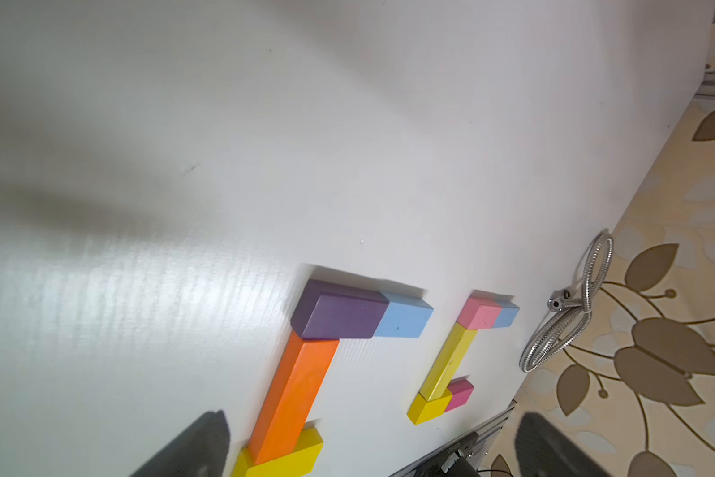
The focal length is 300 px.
Do we move right or left to line up with the orange block at <306, 358>?
A: right
B: left
Answer:
B: left
Tell me whether the light blue block at <407, 312> is left or right of the end effector.
A: right
B: left
Answer:
A: right
How far does the arm still need to advance before the fingertips are even with the pink block at <479, 314>?
A: 9.8 cm
B: 19.0 cm
C: 37.2 cm
Answer:
B: 19.0 cm
Tell me whether the purple block at <336, 312> sits left of the fingers.
A: Yes
B: No
Answer:
A: Yes
Is the pink block at <479, 314> to the gripper's left or to its right?
A: right
B: left
Answer:
A: right
